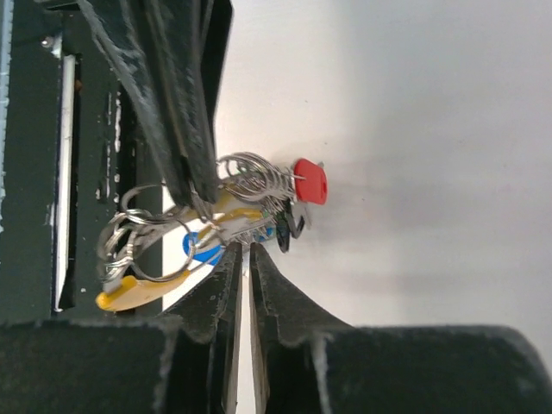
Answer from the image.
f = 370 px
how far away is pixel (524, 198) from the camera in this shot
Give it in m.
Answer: 0.266
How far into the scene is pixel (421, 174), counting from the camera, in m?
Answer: 0.277
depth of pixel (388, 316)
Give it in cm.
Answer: 27.1
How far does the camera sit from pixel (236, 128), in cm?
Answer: 30.1
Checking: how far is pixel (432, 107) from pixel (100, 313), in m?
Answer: 0.310
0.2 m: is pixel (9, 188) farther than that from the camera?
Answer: Yes
